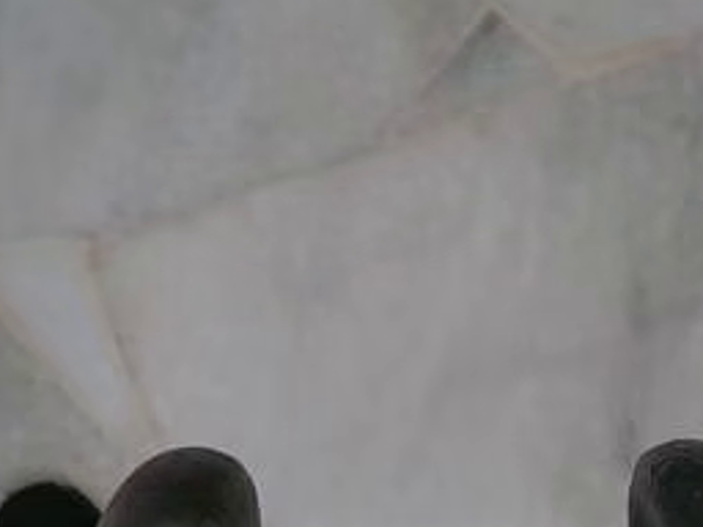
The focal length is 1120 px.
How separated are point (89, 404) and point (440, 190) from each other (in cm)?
25.2

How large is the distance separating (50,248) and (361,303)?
19.1cm

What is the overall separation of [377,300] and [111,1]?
244mm

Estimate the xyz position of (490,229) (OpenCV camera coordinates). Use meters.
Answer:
(0.085, -0.019, 0.693)

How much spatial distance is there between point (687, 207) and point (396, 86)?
0.197 m

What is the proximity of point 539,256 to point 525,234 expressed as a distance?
16 millimetres

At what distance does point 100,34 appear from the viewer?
0.693 meters

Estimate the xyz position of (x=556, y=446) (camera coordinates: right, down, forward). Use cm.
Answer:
(12.6, 11.4, 67.9)

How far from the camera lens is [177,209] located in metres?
0.681

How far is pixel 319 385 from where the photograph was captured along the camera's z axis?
2.209ft

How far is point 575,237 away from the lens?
0.696 m

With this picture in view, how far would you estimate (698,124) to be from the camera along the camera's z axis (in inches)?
28.04

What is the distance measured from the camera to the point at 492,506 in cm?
67.1

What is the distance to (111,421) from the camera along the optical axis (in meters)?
0.662

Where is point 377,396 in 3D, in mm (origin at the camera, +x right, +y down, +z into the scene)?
(16, 83, 675)

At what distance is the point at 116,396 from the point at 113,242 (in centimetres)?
9.3

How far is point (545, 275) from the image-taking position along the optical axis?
692mm

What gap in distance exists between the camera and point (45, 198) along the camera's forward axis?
26.68 inches
